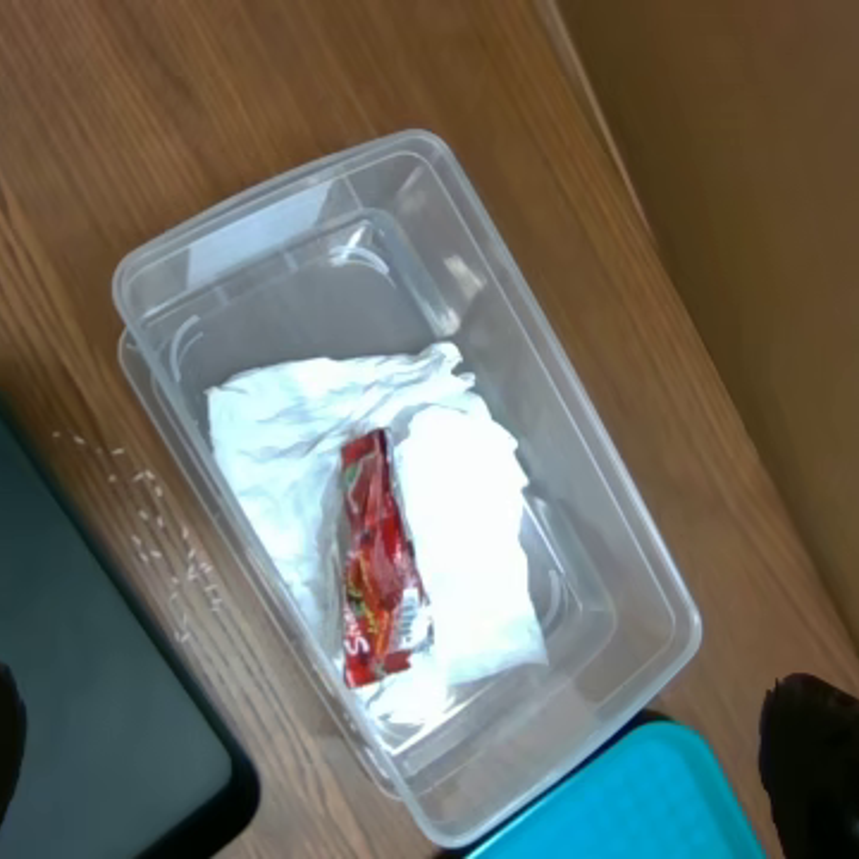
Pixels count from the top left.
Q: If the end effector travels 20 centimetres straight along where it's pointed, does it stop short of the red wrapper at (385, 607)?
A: yes
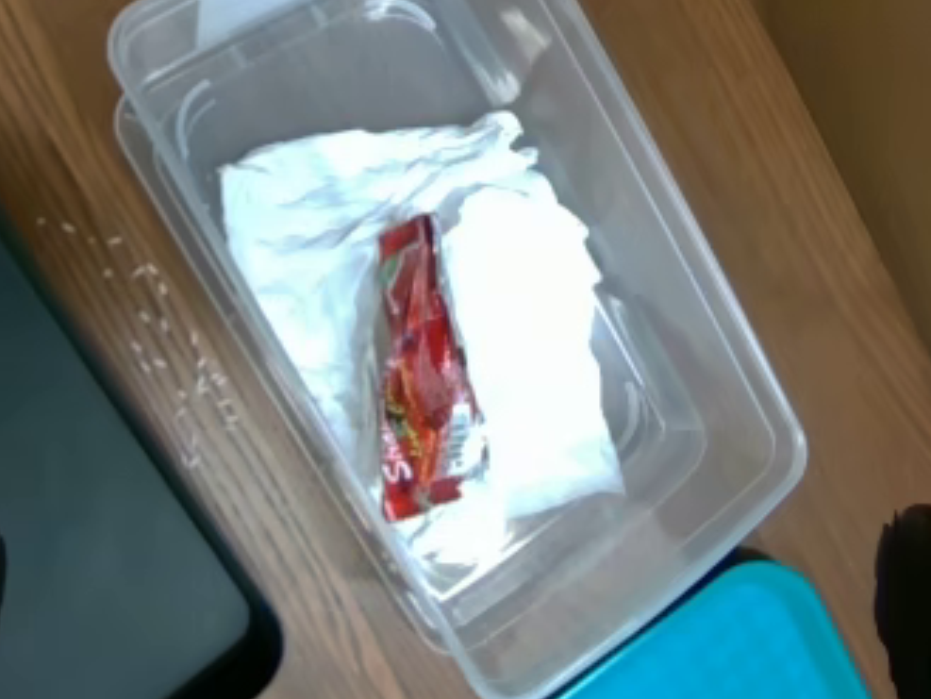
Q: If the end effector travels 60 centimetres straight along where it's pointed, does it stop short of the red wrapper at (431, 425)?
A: no
